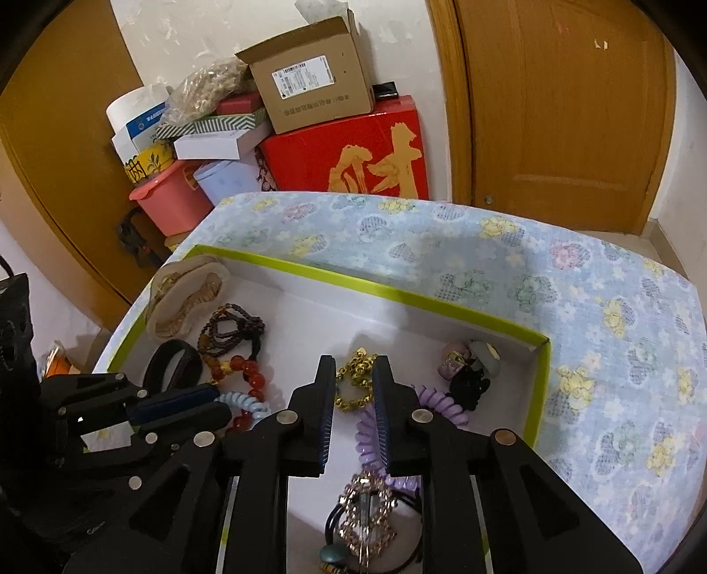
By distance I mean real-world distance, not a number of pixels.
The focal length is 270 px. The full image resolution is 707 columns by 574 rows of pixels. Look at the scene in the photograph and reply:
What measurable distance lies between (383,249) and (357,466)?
5.87 inches

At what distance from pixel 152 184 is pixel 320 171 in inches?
18.87

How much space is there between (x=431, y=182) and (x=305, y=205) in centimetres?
67.2

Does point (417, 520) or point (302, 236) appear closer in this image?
point (417, 520)

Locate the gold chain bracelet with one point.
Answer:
(356,382)

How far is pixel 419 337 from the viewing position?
0.149m

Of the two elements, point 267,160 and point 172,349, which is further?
point 267,160

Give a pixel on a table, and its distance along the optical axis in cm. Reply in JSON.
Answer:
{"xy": [575, 273], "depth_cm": 14.4}

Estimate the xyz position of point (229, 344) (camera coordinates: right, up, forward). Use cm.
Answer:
(-8.7, -3.4, 17.6)

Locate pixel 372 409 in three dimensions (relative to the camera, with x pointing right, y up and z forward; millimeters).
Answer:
(10, -57, 129)

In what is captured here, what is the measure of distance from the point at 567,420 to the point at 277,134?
29.01 inches

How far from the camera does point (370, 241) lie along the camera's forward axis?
211mm

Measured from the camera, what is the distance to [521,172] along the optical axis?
65.4 centimetres

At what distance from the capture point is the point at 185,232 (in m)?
0.716

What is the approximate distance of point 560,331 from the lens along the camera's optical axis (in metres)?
0.127

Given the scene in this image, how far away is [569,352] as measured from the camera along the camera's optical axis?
0.118 metres

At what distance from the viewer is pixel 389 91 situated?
565 mm

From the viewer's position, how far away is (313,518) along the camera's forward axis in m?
0.102

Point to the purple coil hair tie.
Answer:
(372, 437)

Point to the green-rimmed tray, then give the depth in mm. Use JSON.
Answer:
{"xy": [398, 295], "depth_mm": 138}

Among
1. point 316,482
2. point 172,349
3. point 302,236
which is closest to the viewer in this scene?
point 316,482
